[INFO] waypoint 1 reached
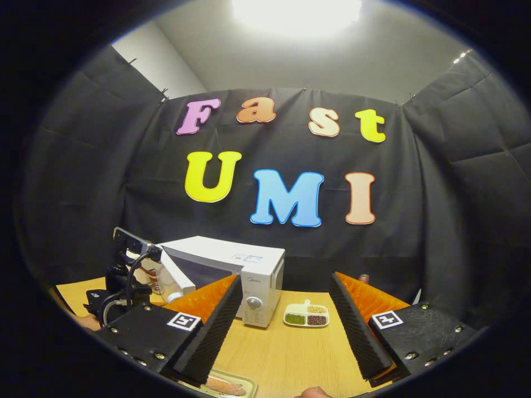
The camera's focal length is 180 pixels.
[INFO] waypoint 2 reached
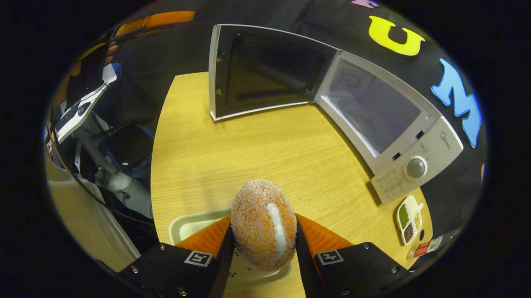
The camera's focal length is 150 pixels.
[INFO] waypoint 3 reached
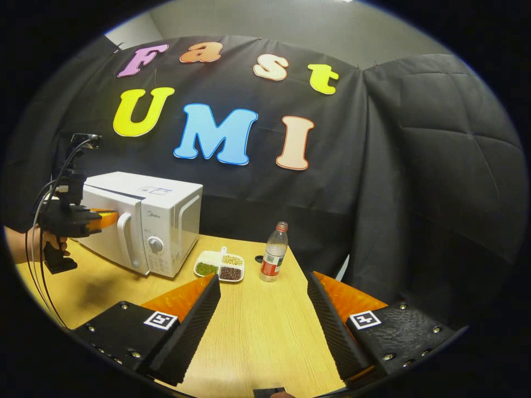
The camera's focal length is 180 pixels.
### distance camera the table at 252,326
Somewhere near 29.9 cm.

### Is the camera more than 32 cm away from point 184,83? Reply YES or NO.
YES

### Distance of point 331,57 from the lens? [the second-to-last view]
Its depth is about 31.8 cm.

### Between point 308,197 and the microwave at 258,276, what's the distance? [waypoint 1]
It's about 53.8 cm.

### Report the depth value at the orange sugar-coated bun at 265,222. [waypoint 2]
Roughly 9.5 cm.

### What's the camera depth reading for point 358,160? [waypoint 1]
That's 81.4 cm.

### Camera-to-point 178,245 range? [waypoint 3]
Looks like 42.5 cm.

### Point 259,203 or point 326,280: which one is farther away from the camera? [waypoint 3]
Probably point 259,203.

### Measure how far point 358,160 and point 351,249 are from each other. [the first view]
I get 52.3 cm.

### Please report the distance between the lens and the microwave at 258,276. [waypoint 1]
41.1 cm.

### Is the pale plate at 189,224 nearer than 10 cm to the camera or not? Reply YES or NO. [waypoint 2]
NO

